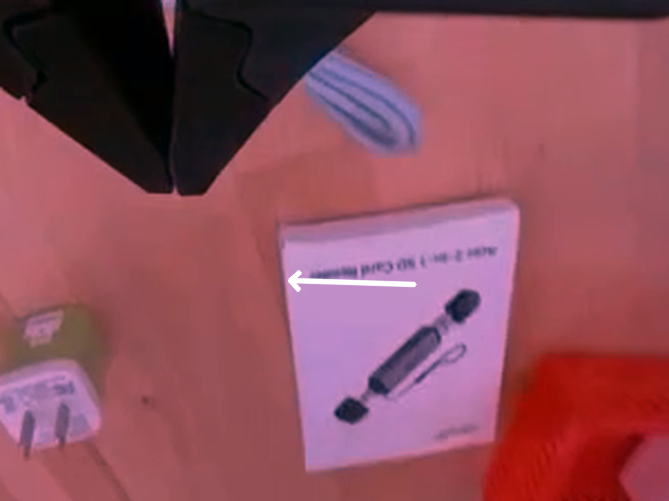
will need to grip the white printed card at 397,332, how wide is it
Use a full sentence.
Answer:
Edge to edge, the white printed card at 397,332 spans 83 mm.
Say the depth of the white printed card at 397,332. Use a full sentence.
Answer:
Measured from the camera, the white printed card at 397,332 is 275 mm away.
